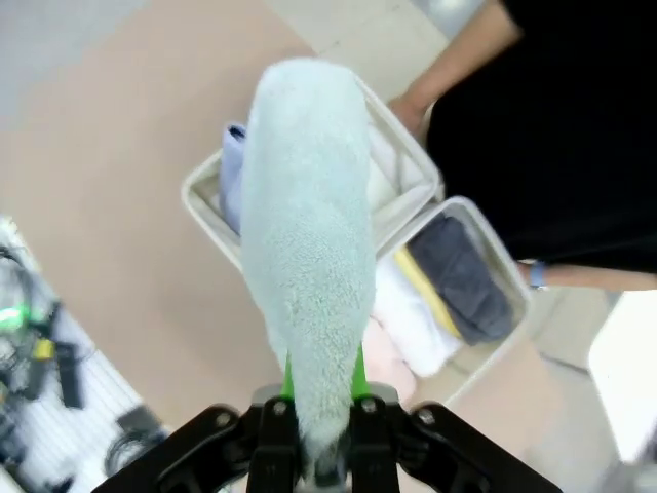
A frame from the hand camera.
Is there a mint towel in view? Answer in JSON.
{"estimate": true}
